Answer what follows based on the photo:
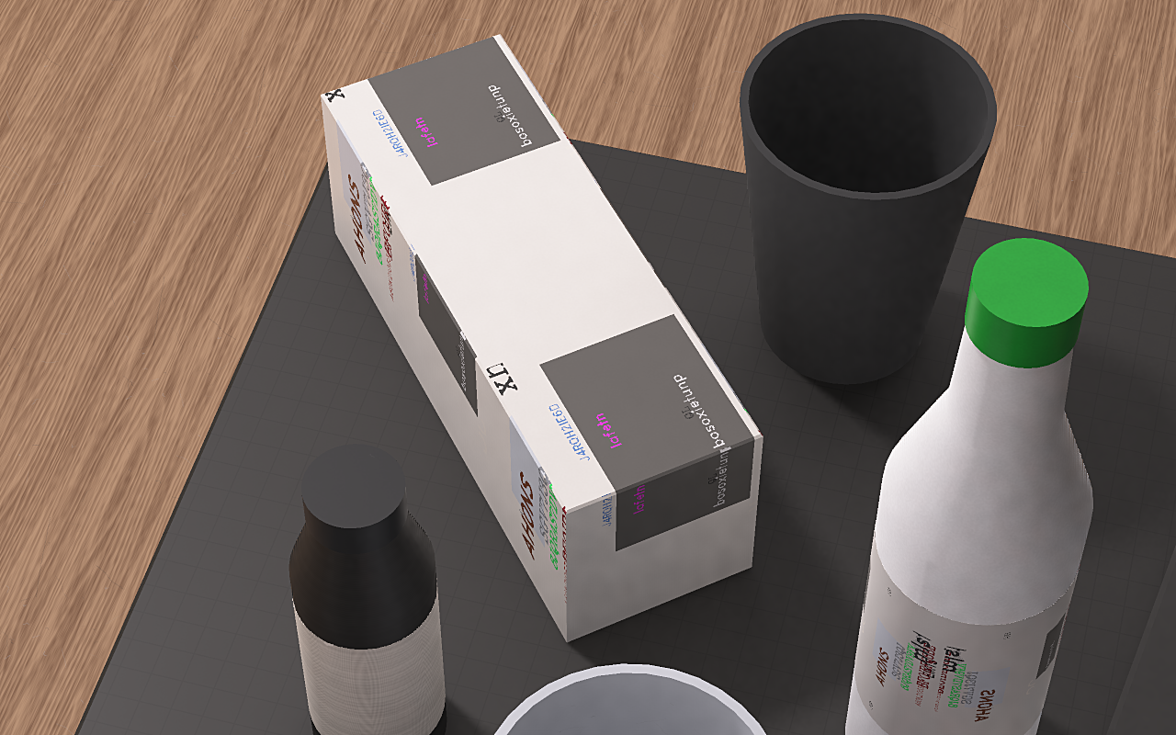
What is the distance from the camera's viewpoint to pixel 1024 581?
2.489 feet

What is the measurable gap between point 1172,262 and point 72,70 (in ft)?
3.860

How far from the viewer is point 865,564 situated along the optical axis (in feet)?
3.037

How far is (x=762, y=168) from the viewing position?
0.896m

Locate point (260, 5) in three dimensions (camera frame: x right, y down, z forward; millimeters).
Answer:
(-247, -272, 2049)

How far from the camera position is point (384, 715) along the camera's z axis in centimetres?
84.2

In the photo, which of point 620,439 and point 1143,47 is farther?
point 1143,47

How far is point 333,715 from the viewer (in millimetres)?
848

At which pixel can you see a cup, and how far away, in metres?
(858, 136), 0.964 metres

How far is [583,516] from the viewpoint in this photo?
853 millimetres

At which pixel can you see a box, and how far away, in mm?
(542, 337), 889 mm

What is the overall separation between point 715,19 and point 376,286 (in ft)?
3.599

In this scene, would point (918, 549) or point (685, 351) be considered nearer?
point (918, 549)

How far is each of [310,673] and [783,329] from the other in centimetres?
22.5

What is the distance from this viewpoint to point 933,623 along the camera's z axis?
780 mm

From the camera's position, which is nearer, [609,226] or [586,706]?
[586,706]

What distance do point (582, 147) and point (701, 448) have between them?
0.217 metres

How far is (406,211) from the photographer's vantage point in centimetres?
92.3

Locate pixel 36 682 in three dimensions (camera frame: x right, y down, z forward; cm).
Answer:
(-34.1, 19.4, 168.1)
